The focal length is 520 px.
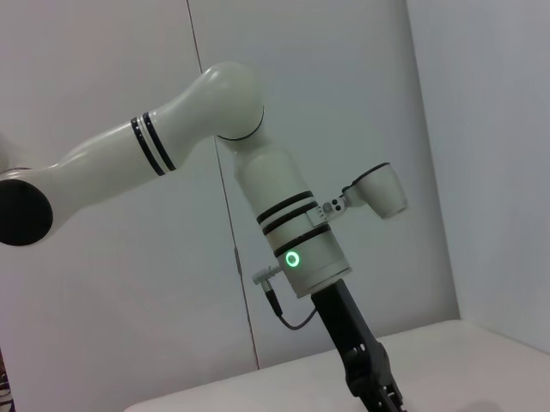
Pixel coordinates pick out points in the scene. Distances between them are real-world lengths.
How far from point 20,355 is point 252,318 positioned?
0.369 meters

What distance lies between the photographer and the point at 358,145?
2.953ft

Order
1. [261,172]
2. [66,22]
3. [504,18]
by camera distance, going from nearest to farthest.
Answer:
[261,172] → [504,18] → [66,22]

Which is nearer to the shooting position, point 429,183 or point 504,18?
point 504,18

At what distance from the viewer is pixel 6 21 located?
2.672 feet

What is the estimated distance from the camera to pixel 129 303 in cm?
85.3

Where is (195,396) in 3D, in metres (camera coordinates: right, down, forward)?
(-0.127, 0.284, 0.783)

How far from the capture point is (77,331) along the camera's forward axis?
84.2 centimetres

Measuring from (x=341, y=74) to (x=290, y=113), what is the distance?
0.370ft

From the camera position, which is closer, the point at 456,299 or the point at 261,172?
the point at 261,172

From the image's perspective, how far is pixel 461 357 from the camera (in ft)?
2.507

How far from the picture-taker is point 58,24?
82.6cm

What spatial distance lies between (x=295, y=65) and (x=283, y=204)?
47.5 cm

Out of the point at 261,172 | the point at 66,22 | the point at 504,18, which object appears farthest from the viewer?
the point at 66,22

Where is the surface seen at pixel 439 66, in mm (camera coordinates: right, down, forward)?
(250, -222, 826)

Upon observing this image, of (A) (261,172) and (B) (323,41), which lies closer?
(A) (261,172)

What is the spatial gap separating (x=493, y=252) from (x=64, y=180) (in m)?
0.605

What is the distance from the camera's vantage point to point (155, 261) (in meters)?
0.856

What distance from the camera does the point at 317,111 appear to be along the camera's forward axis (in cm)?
89.0

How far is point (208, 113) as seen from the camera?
44.7 cm

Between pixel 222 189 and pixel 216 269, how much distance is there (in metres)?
0.134

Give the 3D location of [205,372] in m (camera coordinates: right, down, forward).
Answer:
(-0.125, 0.277, 0.874)

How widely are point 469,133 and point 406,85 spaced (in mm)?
175
